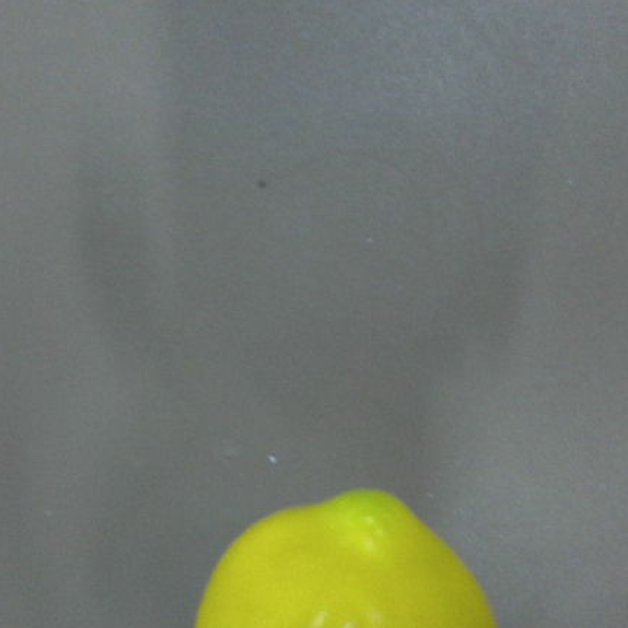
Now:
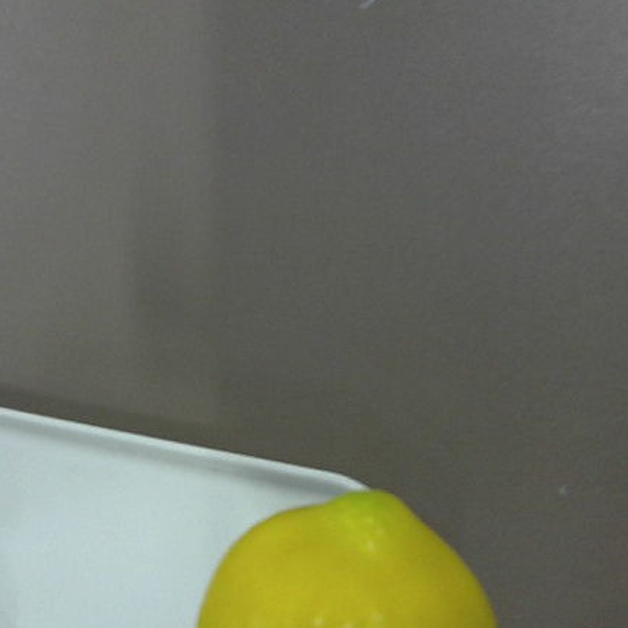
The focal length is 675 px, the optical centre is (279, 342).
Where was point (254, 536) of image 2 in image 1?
moved
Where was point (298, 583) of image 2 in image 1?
moved
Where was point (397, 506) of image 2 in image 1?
moved
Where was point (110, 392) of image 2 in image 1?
out of view
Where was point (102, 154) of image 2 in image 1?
out of view
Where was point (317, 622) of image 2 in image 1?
moved
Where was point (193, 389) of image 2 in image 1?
out of view
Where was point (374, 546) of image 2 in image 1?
moved
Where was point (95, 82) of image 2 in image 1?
out of view
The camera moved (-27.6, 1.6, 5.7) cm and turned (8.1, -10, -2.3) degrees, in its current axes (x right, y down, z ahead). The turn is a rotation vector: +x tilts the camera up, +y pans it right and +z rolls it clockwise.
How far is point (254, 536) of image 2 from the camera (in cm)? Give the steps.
Match in image 1: it moved, so can't triangulate
Depth by eye ≈ 17.0 cm
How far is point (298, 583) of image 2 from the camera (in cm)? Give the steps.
Match in image 1: it moved, so can't triangulate
Depth by eye ≈ 15.0 cm
